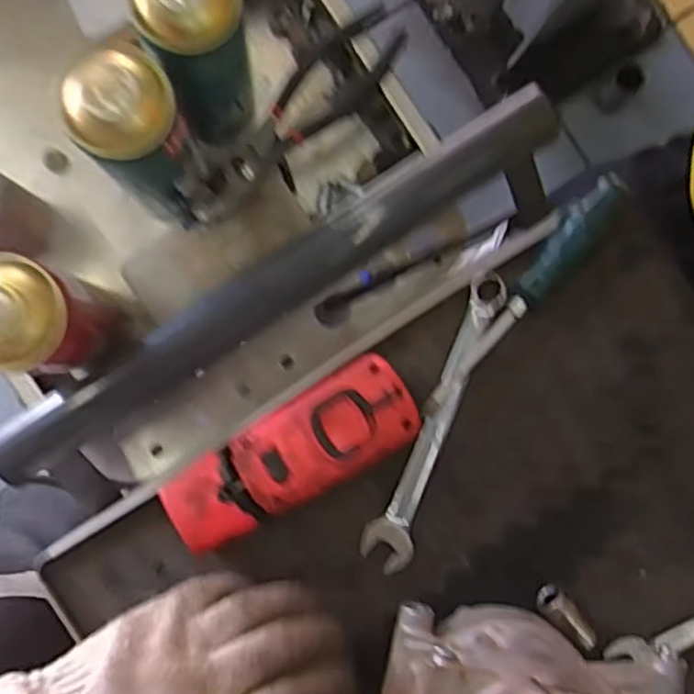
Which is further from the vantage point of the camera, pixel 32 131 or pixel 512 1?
pixel 512 1

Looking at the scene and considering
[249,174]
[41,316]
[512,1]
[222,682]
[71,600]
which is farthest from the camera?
[512,1]

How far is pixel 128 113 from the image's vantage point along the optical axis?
0.38 m

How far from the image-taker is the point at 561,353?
0.46 meters

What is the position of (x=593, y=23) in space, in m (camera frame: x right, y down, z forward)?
(0.455, -0.598, 1.292)

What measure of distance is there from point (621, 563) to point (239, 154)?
38.9 centimetres

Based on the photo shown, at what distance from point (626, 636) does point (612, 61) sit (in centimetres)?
116.2

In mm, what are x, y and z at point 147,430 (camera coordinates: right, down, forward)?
(-154, 64, 539)

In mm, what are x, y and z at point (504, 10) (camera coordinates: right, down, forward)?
(286, -612, 1272)

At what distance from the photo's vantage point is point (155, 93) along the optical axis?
0.38 m

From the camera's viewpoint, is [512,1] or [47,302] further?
[512,1]

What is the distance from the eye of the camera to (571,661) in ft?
1.23

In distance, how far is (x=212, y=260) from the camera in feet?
1.70

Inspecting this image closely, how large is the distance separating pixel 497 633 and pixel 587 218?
0.860ft

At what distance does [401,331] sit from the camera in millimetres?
466

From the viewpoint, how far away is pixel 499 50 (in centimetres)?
125.8

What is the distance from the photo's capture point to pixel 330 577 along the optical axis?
0.46m

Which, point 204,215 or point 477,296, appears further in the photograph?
point 204,215

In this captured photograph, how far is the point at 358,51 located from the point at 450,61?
2.892 feet

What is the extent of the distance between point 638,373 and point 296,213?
0.876 ft

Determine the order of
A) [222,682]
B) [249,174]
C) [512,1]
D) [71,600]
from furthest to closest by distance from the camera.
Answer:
[512,1]
[249,174]
[71,600]
[222,682]

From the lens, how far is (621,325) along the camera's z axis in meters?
0.46

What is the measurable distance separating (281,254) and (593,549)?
0.29 meters
